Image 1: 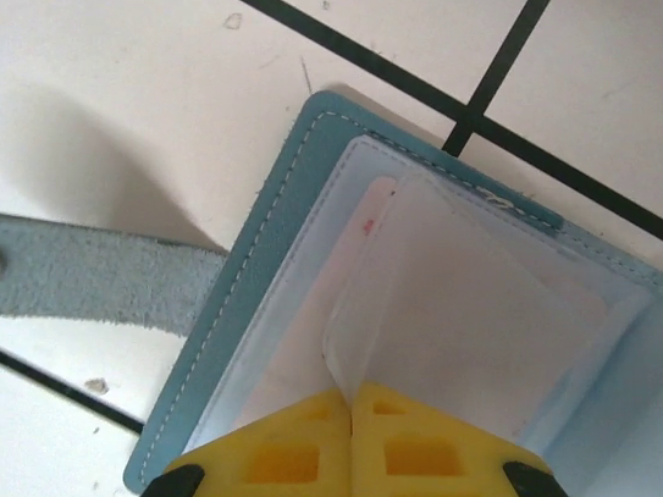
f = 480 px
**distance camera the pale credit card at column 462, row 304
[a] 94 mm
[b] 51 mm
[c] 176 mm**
[a]

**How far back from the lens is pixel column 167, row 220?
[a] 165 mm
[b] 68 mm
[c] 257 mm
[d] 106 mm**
[d]

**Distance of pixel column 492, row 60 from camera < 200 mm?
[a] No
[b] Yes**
[b]

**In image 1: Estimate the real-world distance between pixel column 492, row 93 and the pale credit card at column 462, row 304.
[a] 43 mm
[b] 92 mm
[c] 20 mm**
[a]

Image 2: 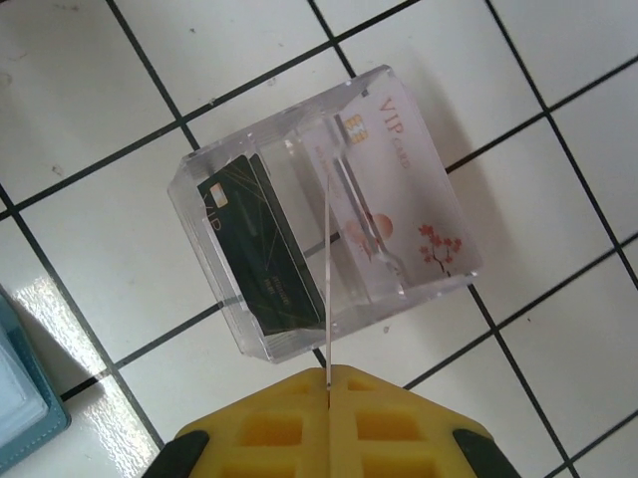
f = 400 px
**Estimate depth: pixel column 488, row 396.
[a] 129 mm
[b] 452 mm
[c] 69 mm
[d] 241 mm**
[d]

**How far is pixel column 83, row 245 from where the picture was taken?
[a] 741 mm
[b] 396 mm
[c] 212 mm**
[c]

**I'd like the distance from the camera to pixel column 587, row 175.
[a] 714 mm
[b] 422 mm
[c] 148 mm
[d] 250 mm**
[d]

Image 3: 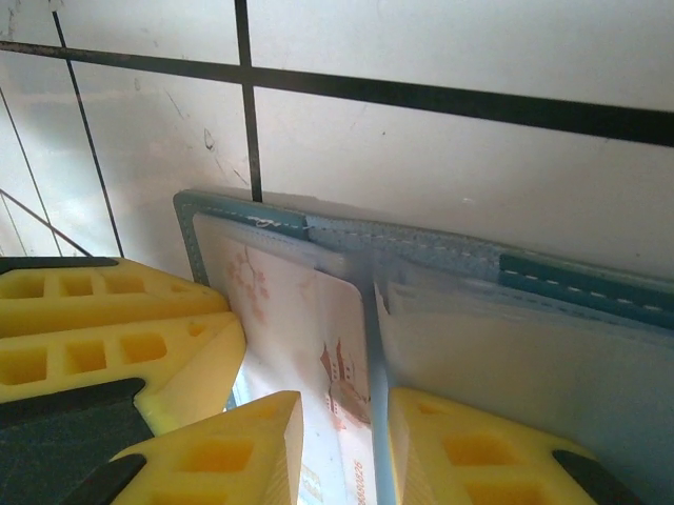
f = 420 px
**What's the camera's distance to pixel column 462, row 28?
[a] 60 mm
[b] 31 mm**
[a]

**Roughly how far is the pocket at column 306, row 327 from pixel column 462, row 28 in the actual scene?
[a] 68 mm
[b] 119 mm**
[a]

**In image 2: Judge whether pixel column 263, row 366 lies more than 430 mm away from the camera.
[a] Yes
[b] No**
[b]

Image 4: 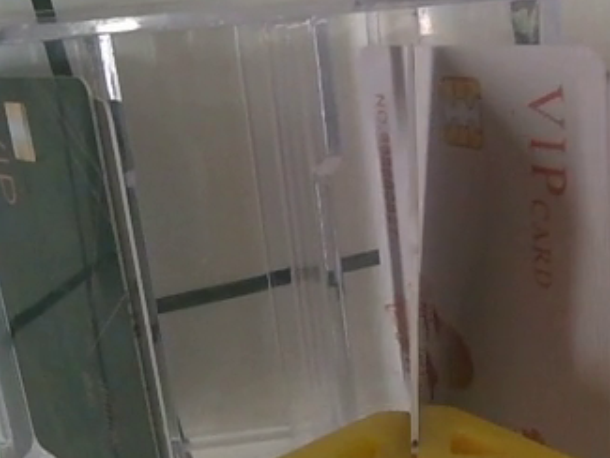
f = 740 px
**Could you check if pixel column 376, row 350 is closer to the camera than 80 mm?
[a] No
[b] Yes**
[a]

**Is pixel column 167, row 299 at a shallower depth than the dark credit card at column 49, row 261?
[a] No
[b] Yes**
[a]

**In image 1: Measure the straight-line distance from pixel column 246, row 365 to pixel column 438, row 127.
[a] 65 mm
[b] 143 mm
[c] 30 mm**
[a]

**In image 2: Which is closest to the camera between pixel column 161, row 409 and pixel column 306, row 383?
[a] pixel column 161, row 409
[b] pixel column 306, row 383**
[b]

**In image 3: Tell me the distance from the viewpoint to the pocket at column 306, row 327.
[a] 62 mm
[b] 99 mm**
[b]

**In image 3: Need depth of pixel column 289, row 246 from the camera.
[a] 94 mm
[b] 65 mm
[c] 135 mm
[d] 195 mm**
[a]

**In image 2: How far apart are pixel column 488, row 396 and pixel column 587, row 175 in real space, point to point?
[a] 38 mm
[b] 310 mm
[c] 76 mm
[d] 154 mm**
[d]

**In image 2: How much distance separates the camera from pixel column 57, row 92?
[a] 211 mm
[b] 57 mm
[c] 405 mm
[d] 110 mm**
[a]

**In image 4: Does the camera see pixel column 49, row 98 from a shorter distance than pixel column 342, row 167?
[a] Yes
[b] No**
[a]

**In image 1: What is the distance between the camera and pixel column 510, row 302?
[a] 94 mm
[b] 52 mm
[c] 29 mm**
[a]

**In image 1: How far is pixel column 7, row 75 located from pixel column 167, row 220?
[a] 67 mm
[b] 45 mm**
[b]

